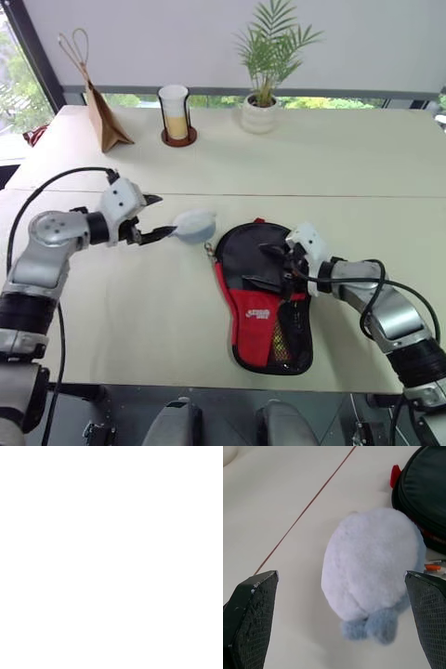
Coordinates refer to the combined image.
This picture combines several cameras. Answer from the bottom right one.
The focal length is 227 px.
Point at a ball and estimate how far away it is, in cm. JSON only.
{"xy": [371, 566], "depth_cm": 14.3}
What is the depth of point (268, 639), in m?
0.088
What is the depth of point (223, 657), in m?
0.058
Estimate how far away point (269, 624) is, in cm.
9.0
